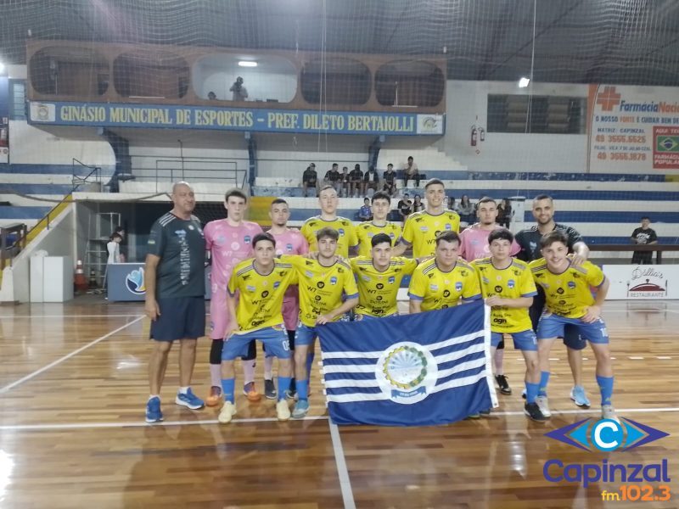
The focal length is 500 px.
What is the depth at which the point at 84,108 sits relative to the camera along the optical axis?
13570 mm

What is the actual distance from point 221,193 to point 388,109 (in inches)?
209

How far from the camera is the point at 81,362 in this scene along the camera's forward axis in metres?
5.52

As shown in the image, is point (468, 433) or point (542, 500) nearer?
point (542, 500)

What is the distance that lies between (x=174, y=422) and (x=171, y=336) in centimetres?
65

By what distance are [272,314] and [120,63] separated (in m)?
12.9

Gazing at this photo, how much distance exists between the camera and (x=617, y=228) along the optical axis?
15.7 m

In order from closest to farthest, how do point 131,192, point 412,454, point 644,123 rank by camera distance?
point 412,454, point 131,192, point 644,123

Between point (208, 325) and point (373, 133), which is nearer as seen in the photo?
point (208, 325)

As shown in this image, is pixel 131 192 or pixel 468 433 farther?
pixel 131 192

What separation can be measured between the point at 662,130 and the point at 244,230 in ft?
57.0

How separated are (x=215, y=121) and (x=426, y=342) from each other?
11.8 m

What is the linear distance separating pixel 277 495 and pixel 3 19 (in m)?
14.3

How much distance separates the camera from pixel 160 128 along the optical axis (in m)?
13.8

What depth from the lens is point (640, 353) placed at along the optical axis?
605 centimetres

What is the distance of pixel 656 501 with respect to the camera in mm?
2648

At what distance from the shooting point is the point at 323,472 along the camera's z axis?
2957mm

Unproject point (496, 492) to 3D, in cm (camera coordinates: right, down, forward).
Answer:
(86, 131, 273)

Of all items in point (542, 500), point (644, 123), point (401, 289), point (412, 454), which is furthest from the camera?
point (644, 123)

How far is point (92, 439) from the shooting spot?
3.44 m

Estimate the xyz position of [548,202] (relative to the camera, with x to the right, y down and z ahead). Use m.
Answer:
(1.75, -0.44, 4.17)

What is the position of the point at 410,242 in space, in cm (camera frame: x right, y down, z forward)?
(67, -12, 470)

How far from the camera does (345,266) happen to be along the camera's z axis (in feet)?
12.5
